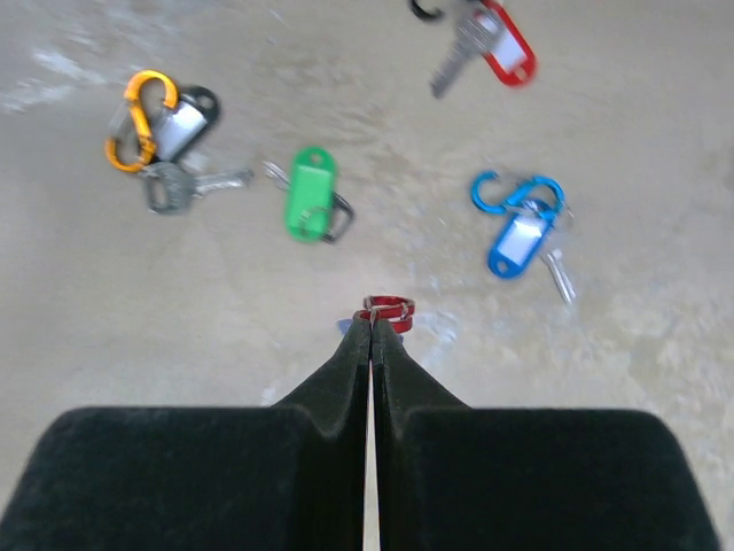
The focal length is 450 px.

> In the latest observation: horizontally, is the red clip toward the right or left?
right
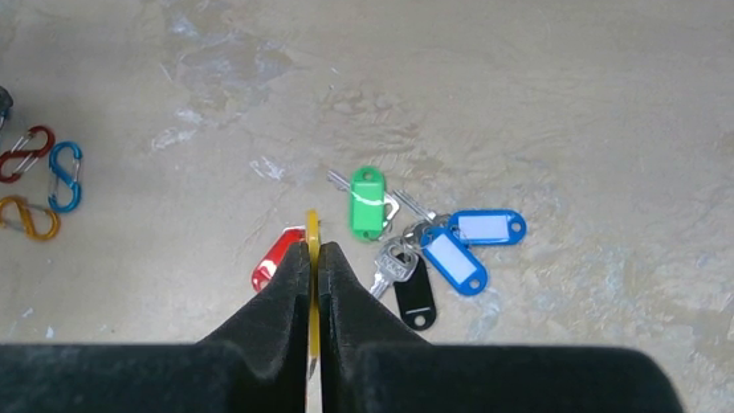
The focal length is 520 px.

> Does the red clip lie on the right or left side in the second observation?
left
